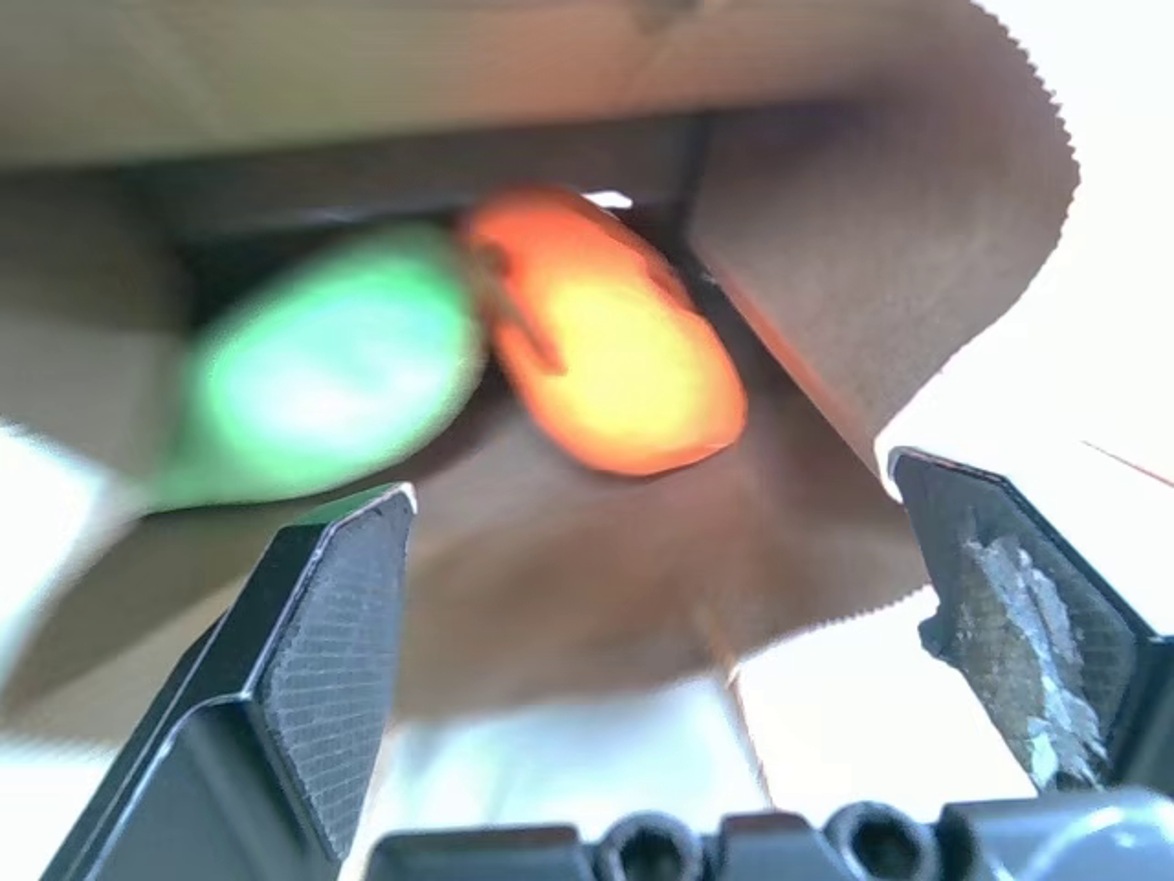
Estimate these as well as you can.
Looking at the orange toy at <609, 356>, how wide is it?
[A] 2.7 centimeters
[B] 9.0 centimeters
[C] 1.5 centimeters
[D] 4.9 centimeters
-> [D]
The orange toy at <609, 356> length?
[A] 2.9 centimeters
[B] 4.8 centimeters
[C] 8.0 centimeters
[D] 13.4 centimeters
-> [C]
At what distance from the camera does the orange toy at <609, 356> appear?
[A] 4.4 centimeters
[B] 16.7 centimeters
[C] 6.8 centimeters
[D] 10.7 centimeters
-> [B]
